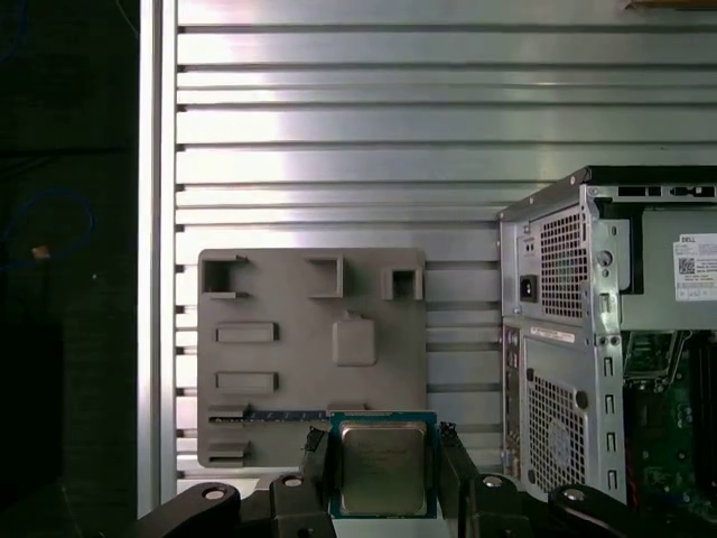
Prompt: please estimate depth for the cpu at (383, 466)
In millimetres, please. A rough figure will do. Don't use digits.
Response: one hundred forty-nine millimetres

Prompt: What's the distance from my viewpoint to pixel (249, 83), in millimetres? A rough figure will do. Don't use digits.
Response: four hundred thirty-nine millimetres

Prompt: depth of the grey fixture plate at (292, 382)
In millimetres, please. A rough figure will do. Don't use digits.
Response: four hundred twenty-one millimetres

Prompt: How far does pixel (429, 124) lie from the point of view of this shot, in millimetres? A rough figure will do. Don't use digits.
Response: four hundred forty millimetres

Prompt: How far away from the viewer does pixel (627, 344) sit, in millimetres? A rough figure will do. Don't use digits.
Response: four hundred sixteen millimetres

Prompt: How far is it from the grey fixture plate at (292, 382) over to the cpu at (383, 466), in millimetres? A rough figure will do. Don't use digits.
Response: two hundred eighty-four millimetres

